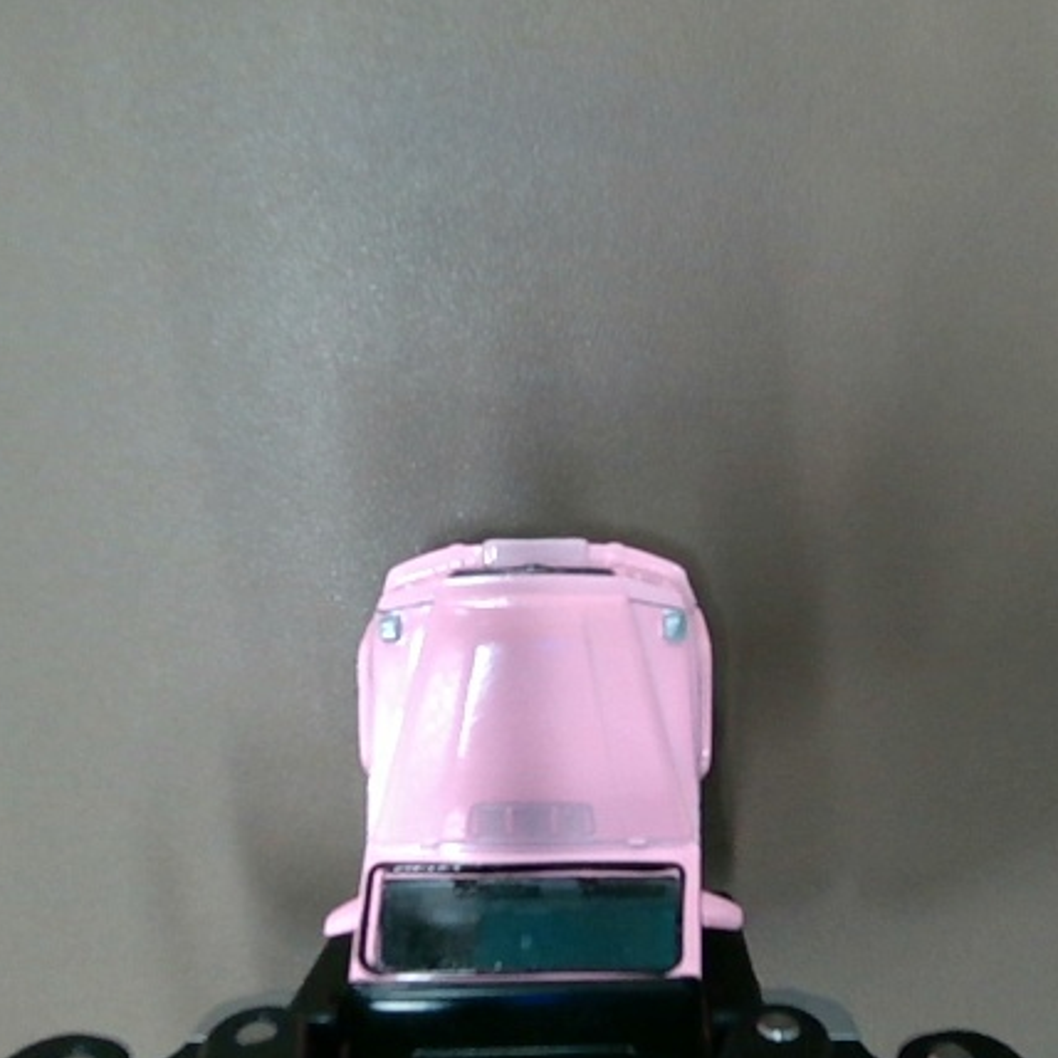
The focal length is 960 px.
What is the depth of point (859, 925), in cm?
16.6
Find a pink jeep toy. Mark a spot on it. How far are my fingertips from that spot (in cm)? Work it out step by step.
Where the fingertips would meet: pixel (540, 941), depth: about 16.4 cm
Pink jeep toy: pixel (535, 673), depth: about 12.8 cm
Ahead = object depth - fingertip depth = 12.8 - 16.4 = -3.6 cm
Right of the fingertips: about 0.2 cm
Down from the fingertips: about -5.0 cm
Straight-line distance = sqrt(ahead^2 + right^2 + down^2) = sqrt((-3.6)^2 + 0.2^2 + (-5.0)^2) = 6.2 cm
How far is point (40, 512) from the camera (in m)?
0.160
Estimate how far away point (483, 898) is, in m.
0.122
